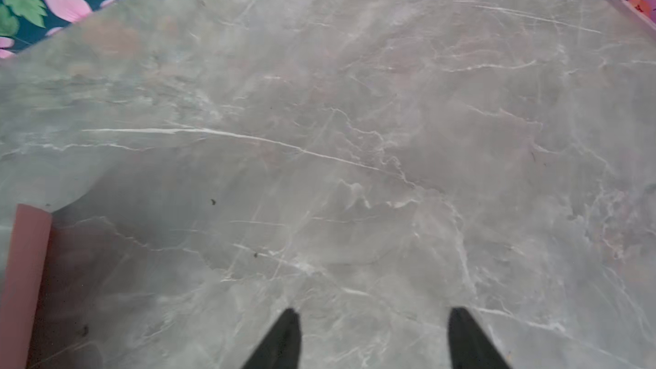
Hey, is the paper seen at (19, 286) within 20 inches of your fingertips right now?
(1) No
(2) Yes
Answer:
(2) Yes
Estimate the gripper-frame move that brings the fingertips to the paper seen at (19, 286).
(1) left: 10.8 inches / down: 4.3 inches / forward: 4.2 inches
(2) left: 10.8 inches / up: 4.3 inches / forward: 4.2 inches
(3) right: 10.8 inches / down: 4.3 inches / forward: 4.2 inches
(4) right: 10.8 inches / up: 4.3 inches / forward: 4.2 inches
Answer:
(1) left: 10.8 inches / down: 4.3 inches / forward: 4.2 inches
